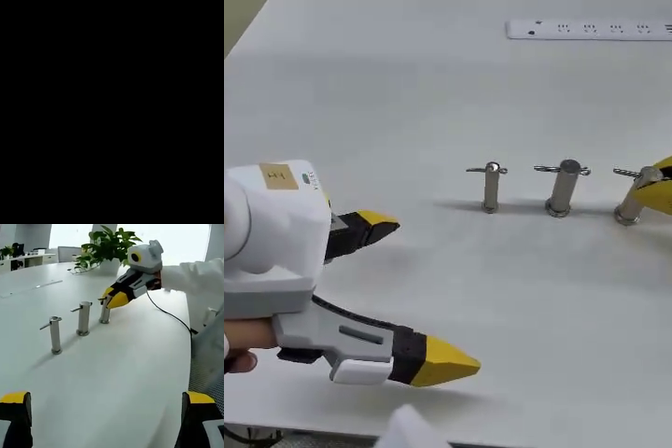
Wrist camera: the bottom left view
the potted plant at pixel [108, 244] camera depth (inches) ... 28.3
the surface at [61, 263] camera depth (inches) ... 41.9
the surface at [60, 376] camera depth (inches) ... 6.9
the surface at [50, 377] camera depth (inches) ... 6.7
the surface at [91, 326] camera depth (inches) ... 11.5
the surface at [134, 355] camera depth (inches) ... 9.6
